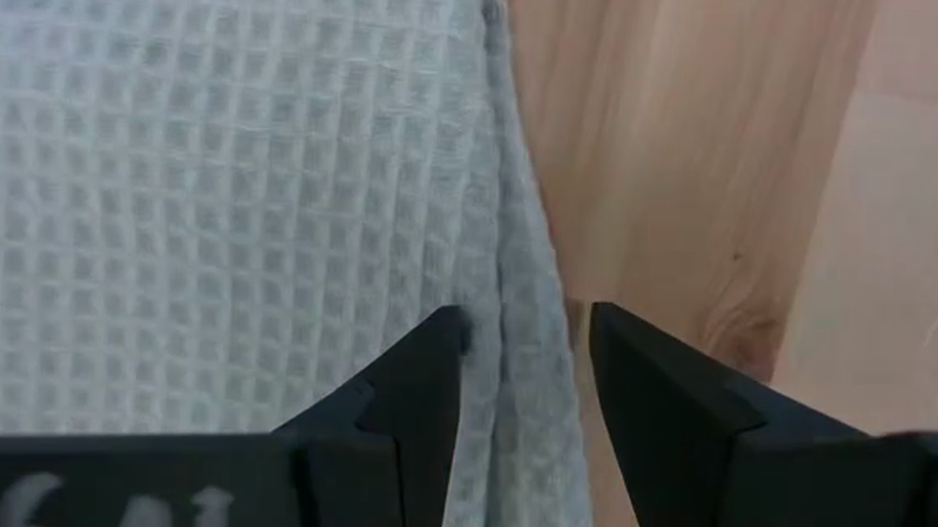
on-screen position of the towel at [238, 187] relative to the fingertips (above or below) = above
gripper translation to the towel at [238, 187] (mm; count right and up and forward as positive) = [-62, +25, +19]
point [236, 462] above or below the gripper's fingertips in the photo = below
